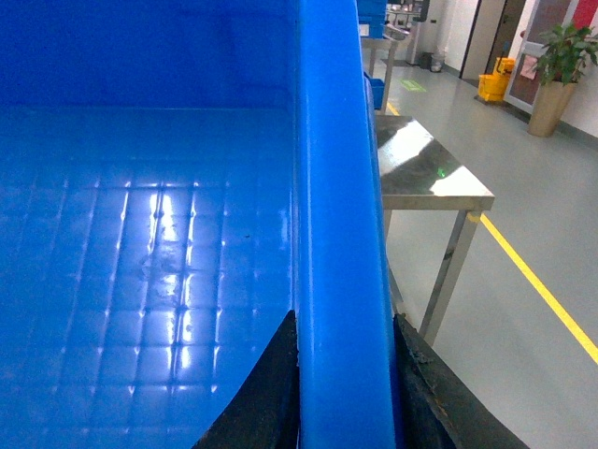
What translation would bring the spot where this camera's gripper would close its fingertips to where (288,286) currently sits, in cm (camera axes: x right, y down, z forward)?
(-2.0, 1.1, 13.3)

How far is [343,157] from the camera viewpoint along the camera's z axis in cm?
8.4

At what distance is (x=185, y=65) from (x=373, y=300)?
0.752 ft

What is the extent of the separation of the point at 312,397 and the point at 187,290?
0.18m

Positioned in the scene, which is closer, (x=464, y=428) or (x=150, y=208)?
(x=464, y=428)

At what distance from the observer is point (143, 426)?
0.20m

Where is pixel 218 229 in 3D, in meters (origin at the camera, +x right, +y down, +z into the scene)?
(-0.058, -0.002, 0.249)

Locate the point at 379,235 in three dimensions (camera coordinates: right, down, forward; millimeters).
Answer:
(15, 1, 78)

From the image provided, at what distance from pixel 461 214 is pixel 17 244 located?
0.90 meters

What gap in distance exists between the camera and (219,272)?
0.782ft

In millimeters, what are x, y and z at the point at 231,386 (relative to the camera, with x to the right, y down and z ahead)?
(-42, 87, 211)

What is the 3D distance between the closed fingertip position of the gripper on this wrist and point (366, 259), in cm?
3.1

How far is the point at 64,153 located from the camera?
0.878 feet

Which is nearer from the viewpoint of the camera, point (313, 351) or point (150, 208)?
point (313, 351)

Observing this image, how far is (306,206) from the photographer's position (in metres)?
0.08

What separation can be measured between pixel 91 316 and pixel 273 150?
0.521 ft

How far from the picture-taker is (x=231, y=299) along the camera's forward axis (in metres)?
0.23

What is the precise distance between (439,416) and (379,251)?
0.03m

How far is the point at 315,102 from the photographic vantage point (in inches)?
3.50

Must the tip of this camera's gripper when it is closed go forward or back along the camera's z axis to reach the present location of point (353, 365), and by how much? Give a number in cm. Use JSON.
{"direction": "back", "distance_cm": 3.2}

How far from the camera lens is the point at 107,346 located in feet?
0.72

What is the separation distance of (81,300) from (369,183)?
8.64 inches

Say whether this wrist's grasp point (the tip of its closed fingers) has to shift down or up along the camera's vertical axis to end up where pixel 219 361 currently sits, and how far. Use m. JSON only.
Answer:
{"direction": "down", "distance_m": 0.052}

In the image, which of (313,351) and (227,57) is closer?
(313,351)

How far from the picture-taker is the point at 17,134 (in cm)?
27.1
